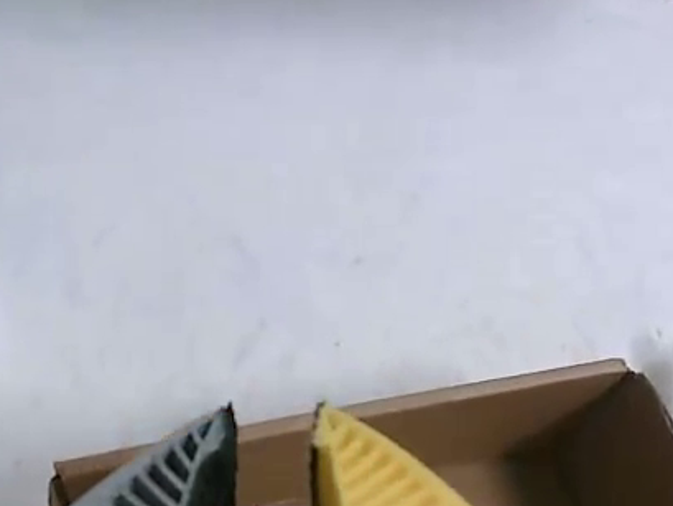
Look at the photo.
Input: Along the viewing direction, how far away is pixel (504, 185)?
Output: Approximately 33.7 cm.
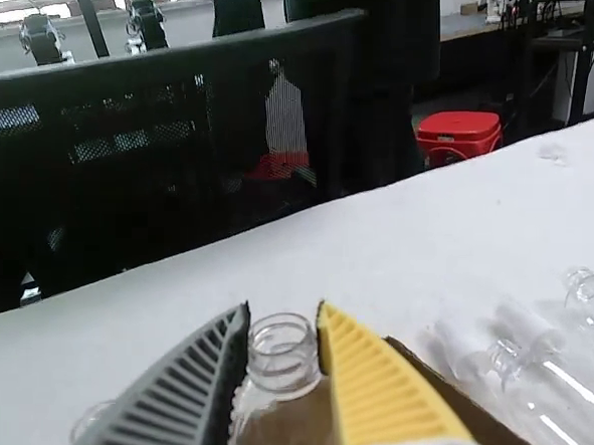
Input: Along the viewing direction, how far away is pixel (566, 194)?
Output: Approximately 46.3 cm.
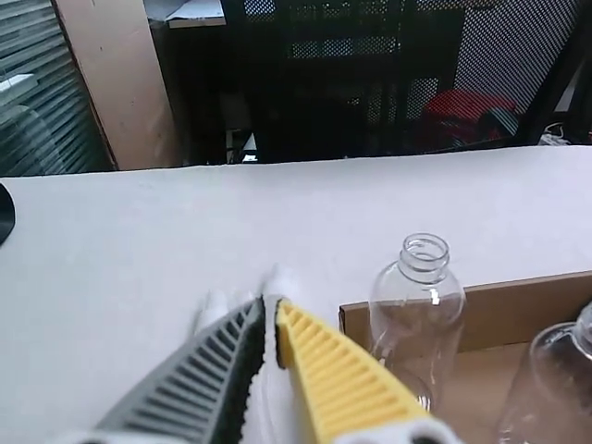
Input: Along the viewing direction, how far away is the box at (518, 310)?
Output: Approximately 25.6 cm.
